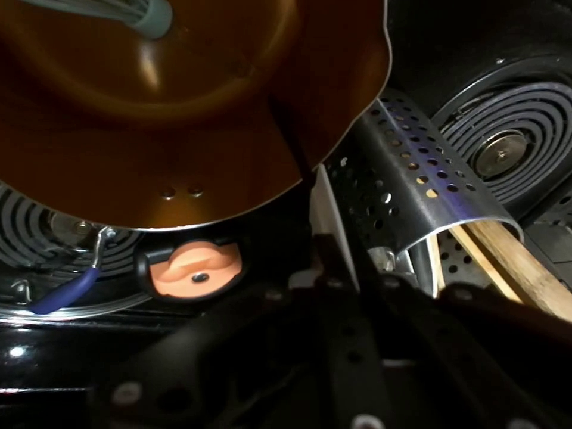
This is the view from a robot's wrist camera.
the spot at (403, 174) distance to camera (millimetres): 340
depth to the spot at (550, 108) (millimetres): 490
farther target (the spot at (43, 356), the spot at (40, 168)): spot at (43, 356)
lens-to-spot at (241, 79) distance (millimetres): 366
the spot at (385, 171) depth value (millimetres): 350
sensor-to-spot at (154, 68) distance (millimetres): 345
